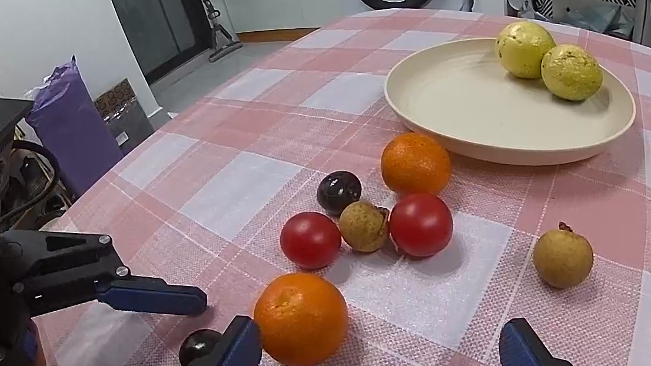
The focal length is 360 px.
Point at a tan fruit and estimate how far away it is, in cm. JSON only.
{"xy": [563, 258], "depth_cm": 14.1}
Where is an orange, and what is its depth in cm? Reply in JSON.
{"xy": [302, 316], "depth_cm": 13.5}
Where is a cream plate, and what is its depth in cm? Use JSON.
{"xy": [452, 90], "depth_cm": 29.0}
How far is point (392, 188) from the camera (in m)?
0.20
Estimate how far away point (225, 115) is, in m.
0.35
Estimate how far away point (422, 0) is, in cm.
122.6
